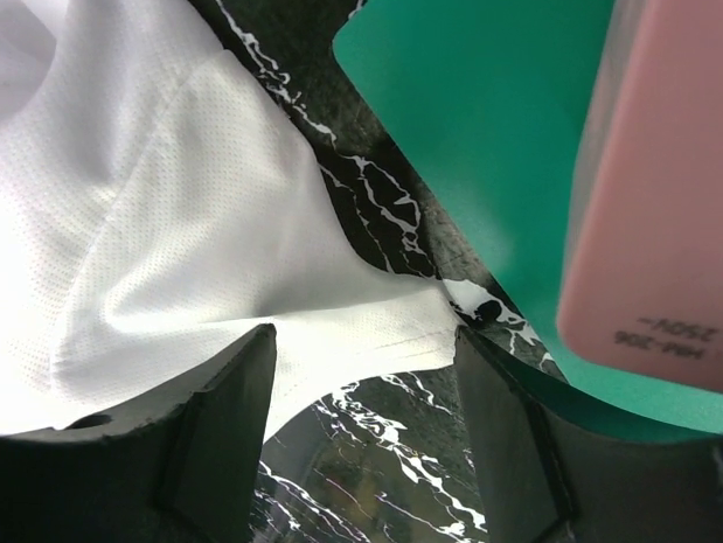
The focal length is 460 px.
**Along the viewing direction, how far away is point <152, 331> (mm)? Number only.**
137

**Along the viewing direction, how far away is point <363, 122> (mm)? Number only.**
117

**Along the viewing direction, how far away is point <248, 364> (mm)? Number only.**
116

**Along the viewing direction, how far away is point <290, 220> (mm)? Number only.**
132

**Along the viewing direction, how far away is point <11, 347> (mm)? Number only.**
126

